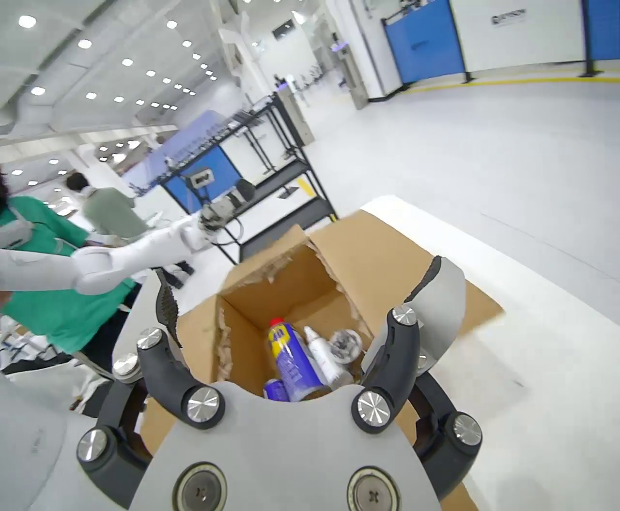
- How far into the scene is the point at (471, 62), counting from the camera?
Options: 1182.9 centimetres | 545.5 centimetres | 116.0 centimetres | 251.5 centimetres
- 251.5 centimetres
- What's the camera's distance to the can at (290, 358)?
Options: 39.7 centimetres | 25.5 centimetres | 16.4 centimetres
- 39.7 centimetres
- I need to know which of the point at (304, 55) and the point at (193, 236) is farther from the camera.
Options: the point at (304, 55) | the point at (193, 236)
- the point at (304, 55)
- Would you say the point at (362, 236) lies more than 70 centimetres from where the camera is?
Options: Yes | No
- No
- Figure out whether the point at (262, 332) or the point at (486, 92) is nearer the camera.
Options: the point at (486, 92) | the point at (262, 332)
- the point at (262, 332)
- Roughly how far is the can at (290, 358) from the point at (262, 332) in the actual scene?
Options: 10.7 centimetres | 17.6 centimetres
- 17.6 centimetres
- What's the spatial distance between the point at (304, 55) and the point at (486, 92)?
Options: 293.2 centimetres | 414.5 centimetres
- 414.5 centimetres
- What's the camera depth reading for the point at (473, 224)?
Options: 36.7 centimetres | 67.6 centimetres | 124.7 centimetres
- 124.7 centimetres
